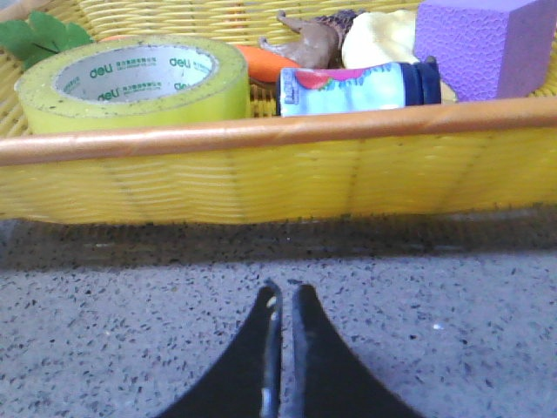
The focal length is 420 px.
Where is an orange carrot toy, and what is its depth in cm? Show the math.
Position in the image: (265, 61)
Edges: (257, 81), (269, 51)
Span in pixels = √((269 − 257)² + (81 − 51)²) = 32 px
Real span ≈ 2.2 cm
Distance from the camera = focal length × real span ÷ span in pixels = 420 × 2.2 ÷ 32 = 28.9 cm
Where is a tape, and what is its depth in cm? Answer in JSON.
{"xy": [131, 83], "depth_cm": 26.0}
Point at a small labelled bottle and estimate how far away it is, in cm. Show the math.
Position in the image: (357, 87)
Edges: (276, 93), (440, 81)
Span in pixels = √((440 − 276)² + (93 − 81)²) = 164 px
Real span ≈ 8.3 cm
Distance from the camera = focal length × real span ÷ span in pixels = 420 × 8.3 ÷ 164 = 21.3 cm
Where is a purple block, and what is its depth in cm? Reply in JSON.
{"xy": [483, 44], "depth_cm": 24.8}
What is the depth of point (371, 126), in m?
0.136
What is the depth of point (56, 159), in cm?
14.4
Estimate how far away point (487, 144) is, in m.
0.146
